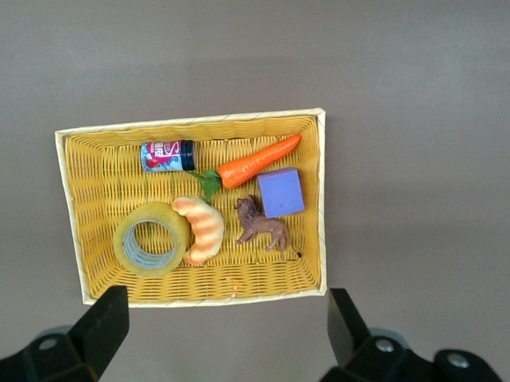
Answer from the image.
If the carrot is nudged a bit to the left in the camera view, does the horizontal gap between it and the tape shrink?
yes

Does nudging the carrot on its right side, as the camera sees it, move it farther or closer, relative to the tape?
closer

Compared with the spot now at the image centre, does the small bottle at [174, 155] slip out of the picture later or earlier when the camera turns right?
earlier

